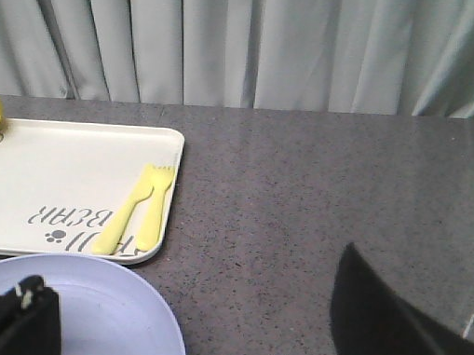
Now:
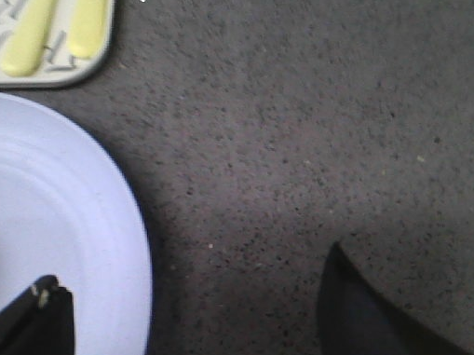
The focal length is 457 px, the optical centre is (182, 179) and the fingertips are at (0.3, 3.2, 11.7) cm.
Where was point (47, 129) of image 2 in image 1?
[117, 282]
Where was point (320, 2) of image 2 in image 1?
[296, 237]
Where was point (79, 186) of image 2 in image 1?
[136, 322]
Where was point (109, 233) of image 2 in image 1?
[155, 351]
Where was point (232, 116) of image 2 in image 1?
[240, 296]
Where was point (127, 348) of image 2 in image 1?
out of view
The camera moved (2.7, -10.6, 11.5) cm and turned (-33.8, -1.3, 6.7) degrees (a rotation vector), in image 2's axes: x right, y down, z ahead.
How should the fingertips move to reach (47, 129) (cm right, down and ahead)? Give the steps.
Match in image 1: (117, 282)
Lens distortion: small
Corrected for the turn = (117, 282) rotated by (33.8, 1.3, -6.7) degrees = (122, 10)
Disparity in y = 10 - 129 = -119 px
Pixels from centre = 10 - 179 = -169 px
Depth = (focal length * move down - pixels from centre * move ahead) / disparity = (457 * (-10.6) - (-169) * 11.5) / (-119) = (-4844.2 - (-1943.5)) / (-119) = -2900.7 / (-119) = 24.4 cm
Right of the camera = (x - centre x) * depth / focal length = (47 - 182) * 24.4 / 457 = -7.2 cm
Down from the camera = (y - centre y) * depth / focal length = (129 - 179) * 24.4 / 457 = -2.7 cm
Offset = (right, down, depth) - fingertips = (-7.2, -2.7, 24.4) - (0.3, 3.2, 11.7) = (-7.5, -5.9, 12.7) cm
If I closed now, would that point be between the fingertips? no
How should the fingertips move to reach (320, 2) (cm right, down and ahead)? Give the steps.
Match in image 1: (296, 237)
Lens distortion: small
Corrected for the turn = (296, 237) rotated by (33.8, 1.3, -6.7) degrees = (311, -67)
Disparity in y = -67 - 2 = -69 px
Pixels from centre = -67 - 179 = -246 px
Depth = (focal length * move down - pixels from centre * move ahead) / disparity = (457 * (-10.6) - (-246) * 11.5) / (-69) = (-4844.2 - (-2829)) / (-69) = -2015.2 / (-69) = 29.2 cm
Right of the camera: about 8.7 cm
Down from the camera: about -11.1 cm
Offset = (right, down, depth) - fingertips = (8.7, -11.1, 29.2) - (0.3, 3.2, 11.7) = (8.4, -14.3, 17.5) cm
If I closed now, would that point be between the fingertips? no
